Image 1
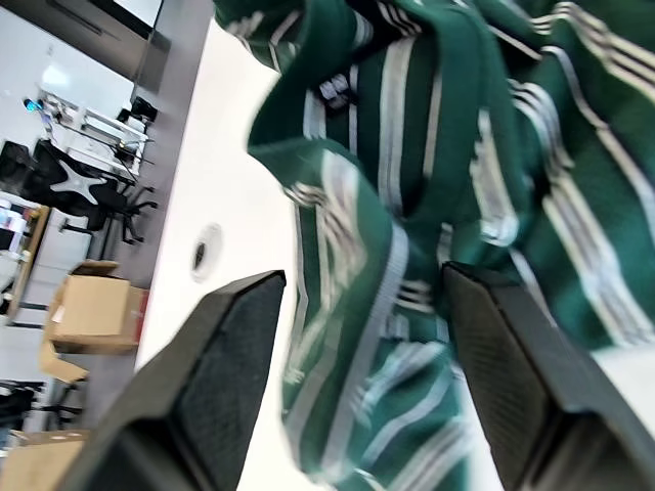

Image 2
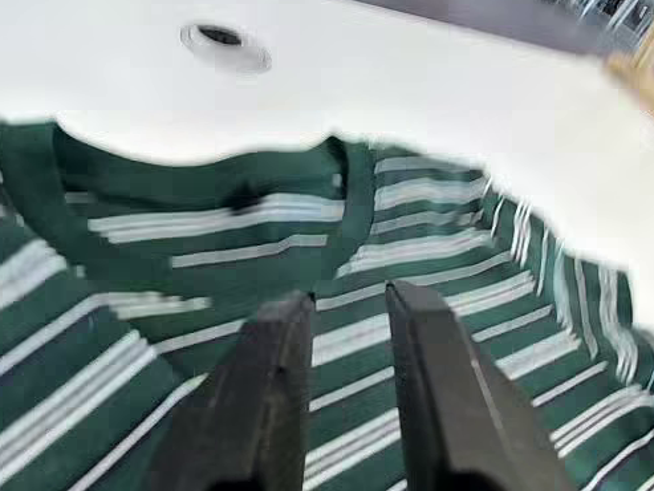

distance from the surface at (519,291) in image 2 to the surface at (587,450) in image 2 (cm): 9.5
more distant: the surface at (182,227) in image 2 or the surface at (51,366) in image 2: surface at (182,227) in image 2
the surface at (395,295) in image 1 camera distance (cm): 9.6
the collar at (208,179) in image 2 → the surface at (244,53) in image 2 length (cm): 17.0
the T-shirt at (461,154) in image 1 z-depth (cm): 10.7
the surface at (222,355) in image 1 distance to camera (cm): 6.2
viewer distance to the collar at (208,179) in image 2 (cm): 21.2
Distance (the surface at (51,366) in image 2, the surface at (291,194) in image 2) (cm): 14.1
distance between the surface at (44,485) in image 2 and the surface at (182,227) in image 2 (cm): 11.8
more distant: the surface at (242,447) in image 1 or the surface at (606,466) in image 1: surface at (242,447) in image 1
